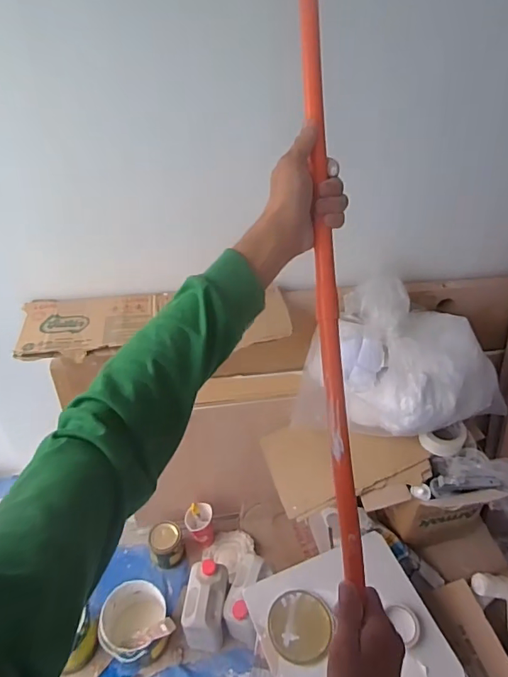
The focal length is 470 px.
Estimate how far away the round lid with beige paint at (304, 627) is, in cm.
112.9
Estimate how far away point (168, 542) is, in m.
1.474
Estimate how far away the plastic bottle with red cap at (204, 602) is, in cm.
135.1
